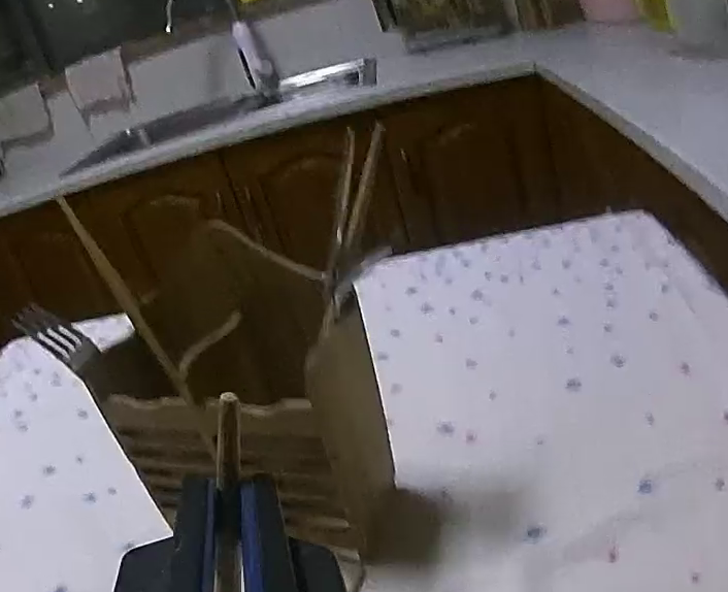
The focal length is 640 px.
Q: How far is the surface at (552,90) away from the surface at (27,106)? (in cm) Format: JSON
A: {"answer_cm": 158.0}
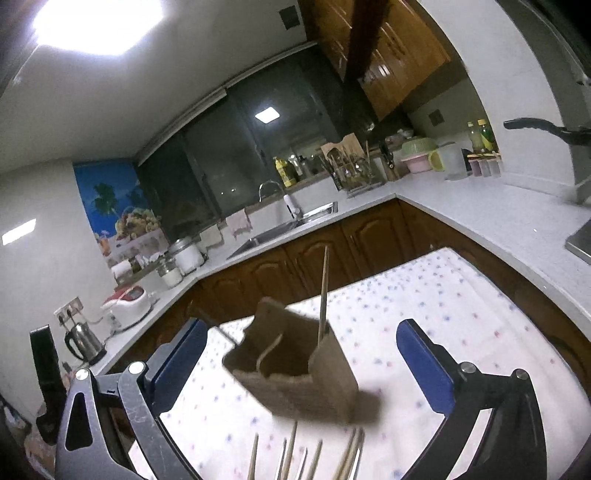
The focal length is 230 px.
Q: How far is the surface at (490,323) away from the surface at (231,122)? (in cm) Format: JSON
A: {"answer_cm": 222.9}
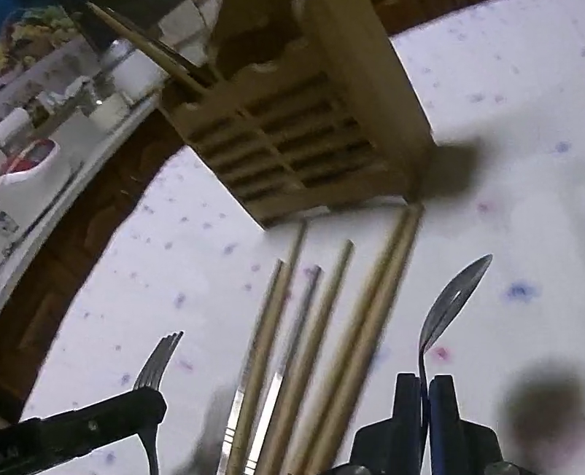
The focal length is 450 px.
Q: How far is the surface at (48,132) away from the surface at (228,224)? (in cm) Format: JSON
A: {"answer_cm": 171.4}
